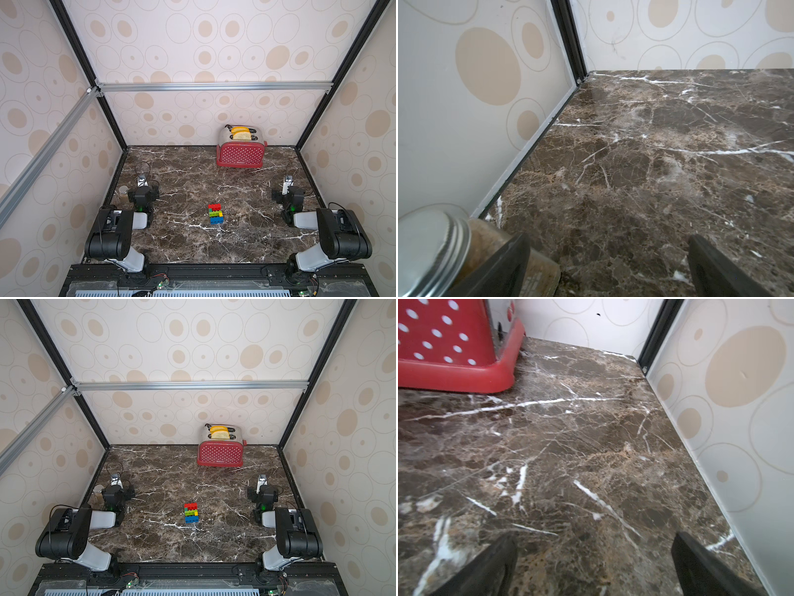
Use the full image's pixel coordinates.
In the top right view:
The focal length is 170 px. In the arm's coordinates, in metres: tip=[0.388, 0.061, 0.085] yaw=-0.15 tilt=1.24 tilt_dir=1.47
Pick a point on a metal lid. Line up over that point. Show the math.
Metal lid: at (418, 254)
Going straight down, the gripper lands at: (620, 270)
Offset right in the picture ≈ -0.076 m
Offset up in the picture ≈ -0.012 m (as if seen from straight overhead; perspective puts the point's pixel above the landing spot)
Picture right, in the arm's axes = (cos(yaw), sin(yaw)) = (cos(-0.15), sin(-0.15)) = (0.989, -0.149)
Picture up, in the arm's axes = (-sin(yaw), cos(yaw)) = (0.149, 0.989)
Move = offset right × picture right + offset up × picture up = -0.076 × (0.989, -0.149) + (-0.012) × (0.149, 0.989) = (-0.077, -0.001) m
Goal = tip + move = (0.388, 0.061) + (-0.077, -0.001) = (0.311, 0.060) m
Length of the move = √((-0.077)² + (-0.001)²) = 0.077 m
Lined up before moving (within 0.02 m)? 0.077 ≥ 0.02, so no
